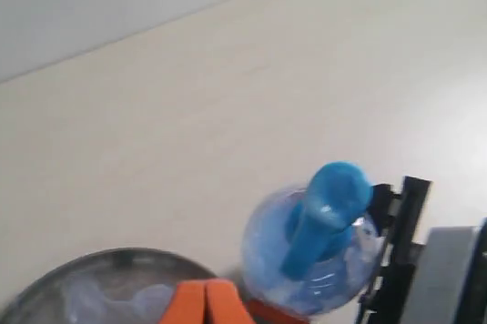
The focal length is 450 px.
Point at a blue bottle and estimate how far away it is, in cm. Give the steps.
Location: (319, 273)
Edge pixels: (284, 189), (344, 302)
Size in pixels = √((344 - 284)² + (302 - 189)²) = 128 px
Real size ≈ 9.2 cm
Depth = focal length · real size / size in pixels = 450 · 9.2 / 128 = 32.3 cm
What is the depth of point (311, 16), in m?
0.684
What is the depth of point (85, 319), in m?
0.412
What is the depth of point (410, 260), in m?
0.300
